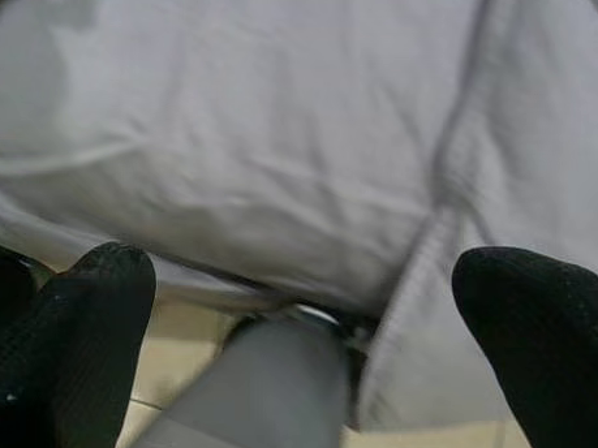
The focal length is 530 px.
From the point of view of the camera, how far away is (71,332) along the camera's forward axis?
6.7cm

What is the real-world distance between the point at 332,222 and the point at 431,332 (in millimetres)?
64

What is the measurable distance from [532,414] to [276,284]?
214 mm

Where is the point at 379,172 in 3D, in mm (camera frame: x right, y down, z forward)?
(35, -22, 232)

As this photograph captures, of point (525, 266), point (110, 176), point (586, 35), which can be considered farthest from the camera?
point (110, 176)

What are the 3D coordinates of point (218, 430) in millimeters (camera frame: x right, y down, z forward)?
(-31, 80, 202)

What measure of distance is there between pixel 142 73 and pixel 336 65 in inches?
3.60

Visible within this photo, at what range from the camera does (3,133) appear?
26.8 centimetres

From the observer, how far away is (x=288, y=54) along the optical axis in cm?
23.6

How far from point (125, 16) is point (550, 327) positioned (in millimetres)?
236

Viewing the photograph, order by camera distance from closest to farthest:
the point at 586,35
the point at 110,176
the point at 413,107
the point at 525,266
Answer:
the point at 525,266, the point at 586,35, the point at 413,107, the point at 110,176

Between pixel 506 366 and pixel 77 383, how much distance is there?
69 millimetres

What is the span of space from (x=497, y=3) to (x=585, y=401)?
174mm

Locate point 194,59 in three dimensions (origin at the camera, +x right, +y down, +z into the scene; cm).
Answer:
(-4.8, -7.6, 24.2)

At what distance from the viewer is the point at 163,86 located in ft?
0.81

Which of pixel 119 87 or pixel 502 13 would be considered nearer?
pixel 502 13

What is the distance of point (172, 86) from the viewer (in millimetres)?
245

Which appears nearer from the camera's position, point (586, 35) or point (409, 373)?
point (586, 35)

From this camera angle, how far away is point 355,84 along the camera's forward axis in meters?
0.23

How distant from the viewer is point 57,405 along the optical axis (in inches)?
2.41

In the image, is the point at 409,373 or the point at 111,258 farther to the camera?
the point at 409,373

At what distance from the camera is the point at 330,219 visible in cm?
24.1

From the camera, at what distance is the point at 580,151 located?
190 mm
